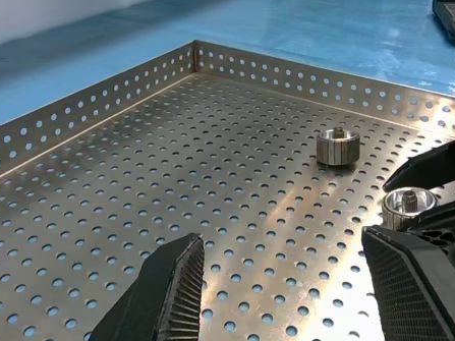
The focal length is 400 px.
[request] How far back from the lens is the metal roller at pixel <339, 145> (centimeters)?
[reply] About 32.1 cm.
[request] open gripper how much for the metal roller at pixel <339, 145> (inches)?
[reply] It's about 1.4 in across.
